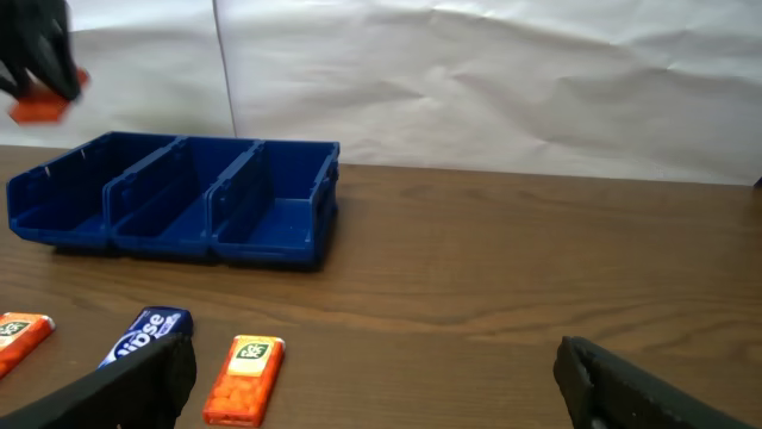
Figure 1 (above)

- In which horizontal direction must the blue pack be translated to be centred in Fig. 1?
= right
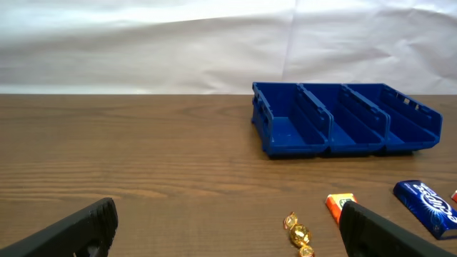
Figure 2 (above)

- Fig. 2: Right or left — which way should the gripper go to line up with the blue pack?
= right
